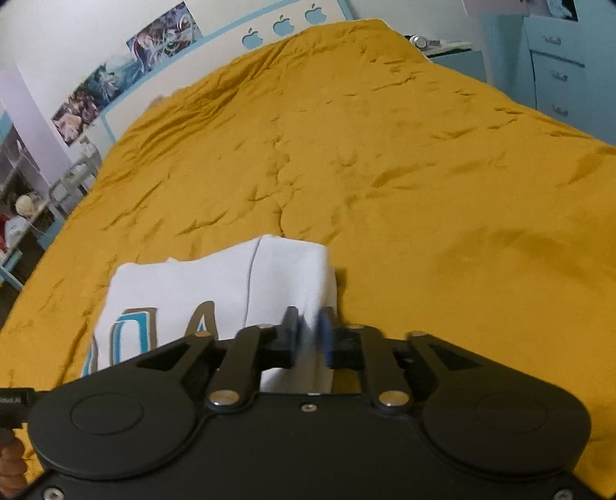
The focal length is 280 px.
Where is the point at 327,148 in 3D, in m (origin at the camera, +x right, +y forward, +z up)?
(0.024, 0.396, 0.145)

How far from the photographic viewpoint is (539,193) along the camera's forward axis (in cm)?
17.3

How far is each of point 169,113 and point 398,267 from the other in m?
1.208

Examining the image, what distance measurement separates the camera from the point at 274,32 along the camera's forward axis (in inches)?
43.33

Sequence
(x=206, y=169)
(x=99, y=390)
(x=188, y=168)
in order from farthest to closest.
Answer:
(x=188, y=168) → (x=206, y=169) → (x=99, y=390)

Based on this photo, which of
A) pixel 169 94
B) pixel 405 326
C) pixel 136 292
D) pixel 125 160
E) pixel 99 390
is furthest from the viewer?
pixel 169 94

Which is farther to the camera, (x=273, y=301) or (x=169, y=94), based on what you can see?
(x=169, y=94)

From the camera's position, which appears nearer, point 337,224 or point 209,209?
point 337,224

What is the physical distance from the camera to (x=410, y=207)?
0.787 ft

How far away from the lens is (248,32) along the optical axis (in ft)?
3.566

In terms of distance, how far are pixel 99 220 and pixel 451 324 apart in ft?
3.256

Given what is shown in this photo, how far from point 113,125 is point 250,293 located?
1.715 metres

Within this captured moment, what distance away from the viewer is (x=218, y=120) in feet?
3.136

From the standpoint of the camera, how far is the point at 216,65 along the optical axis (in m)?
1.162

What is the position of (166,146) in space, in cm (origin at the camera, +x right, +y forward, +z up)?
(-57.1, 97.9, 40.7)

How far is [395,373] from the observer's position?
6.6 cm

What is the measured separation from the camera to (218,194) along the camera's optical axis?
0.429 meters

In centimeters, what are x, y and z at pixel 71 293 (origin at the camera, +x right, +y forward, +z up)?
(-51.0, 44.1, -9.6)

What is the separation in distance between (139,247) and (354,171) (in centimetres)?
36.6

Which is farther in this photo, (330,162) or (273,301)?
(330,162)

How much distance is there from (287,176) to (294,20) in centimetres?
124.7

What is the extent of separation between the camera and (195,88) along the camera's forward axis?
101.2cm

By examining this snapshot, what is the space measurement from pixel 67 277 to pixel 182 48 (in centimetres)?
123.8
